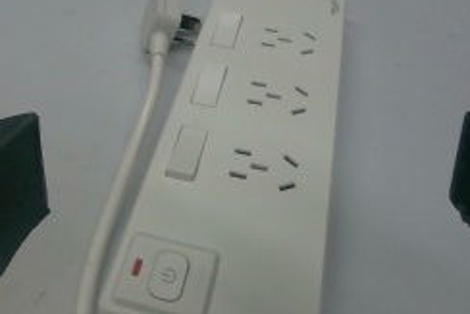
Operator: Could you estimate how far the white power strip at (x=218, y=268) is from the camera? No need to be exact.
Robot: 17 cm
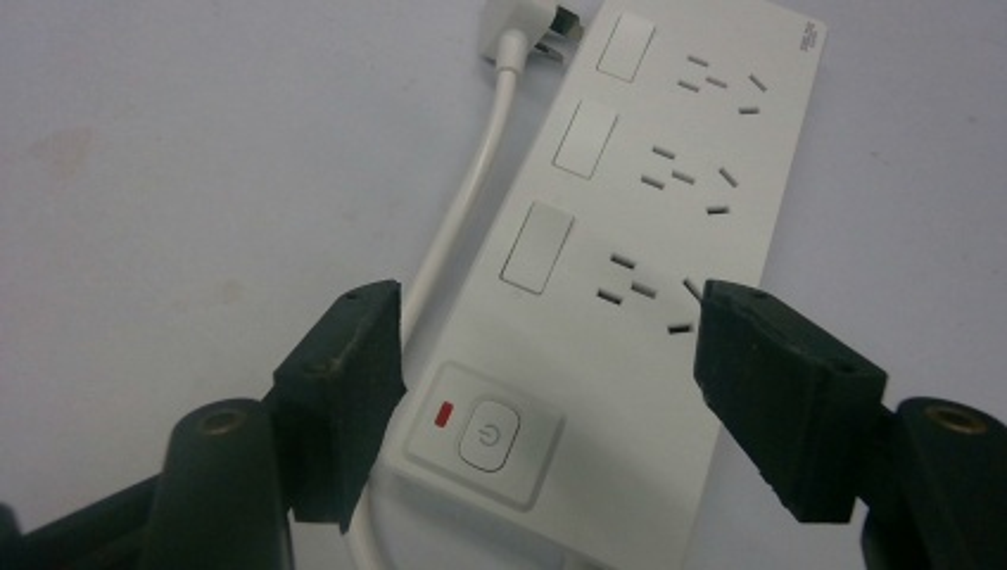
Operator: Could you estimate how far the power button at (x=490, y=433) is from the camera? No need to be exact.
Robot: 14 cm
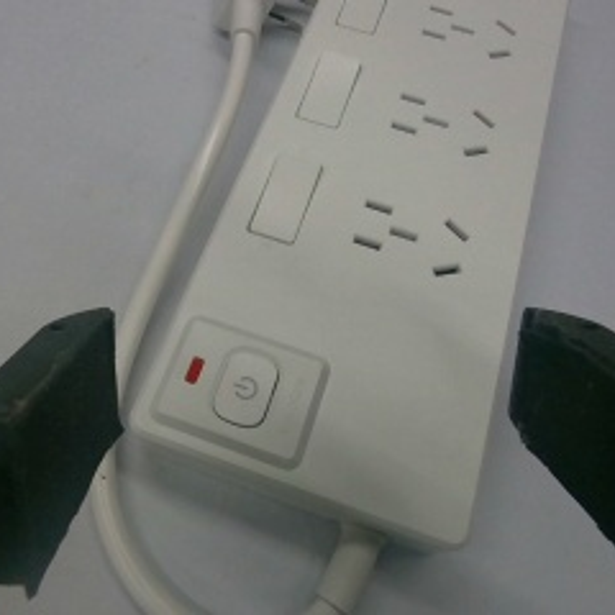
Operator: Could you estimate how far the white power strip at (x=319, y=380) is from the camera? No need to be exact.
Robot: 14 cm
